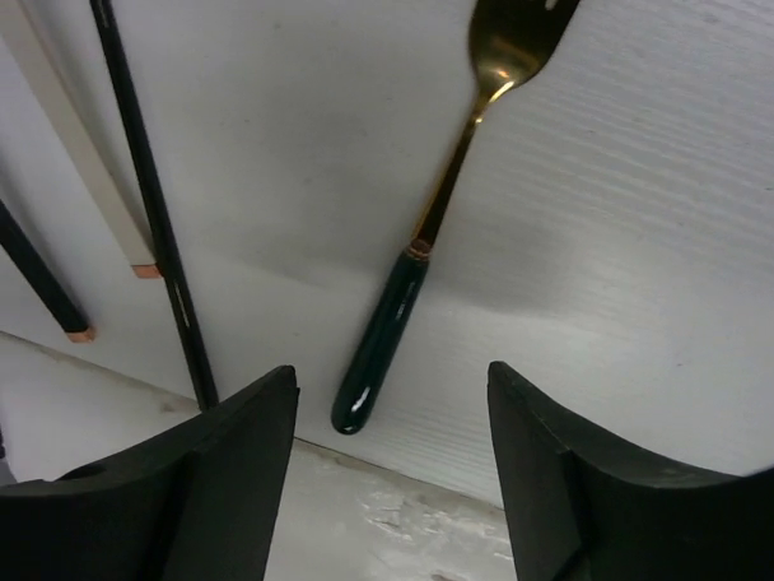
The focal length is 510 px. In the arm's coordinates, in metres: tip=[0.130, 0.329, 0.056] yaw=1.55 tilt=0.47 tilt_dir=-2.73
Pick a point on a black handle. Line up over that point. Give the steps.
Black handle: at (420, 256)
Where the gripper would land: (414, 324)
Gap right in the picture ~ 0.003 m
Gap up in the picture ~ 0.026 m
Picture right, in the arm's axes = (cos(yaw), sin(yaw)) = (cos(1.55), sin(1.55)) = (0.021, 1.000)
Picture up, in the arm's axes = (-sin(yaw), cos(yaw)) = (-1.000, 0.021)
Move = gap right * picture right + gap up * picture up = 0.003 * (0.021, 1.000) + 0.026 * (-1.000, 0.021) = (-0.026, 0.004) m
New position = tip + move = (0.130, 0.329) + (-0.026, 0.004) = (0.104, 0.333) m
Length of the move = sqrt((-0.026)**2 + 0.004**2) = 0.026 m
Lined up already (within 0.02 m)? 0.026 >= 0.02, so no
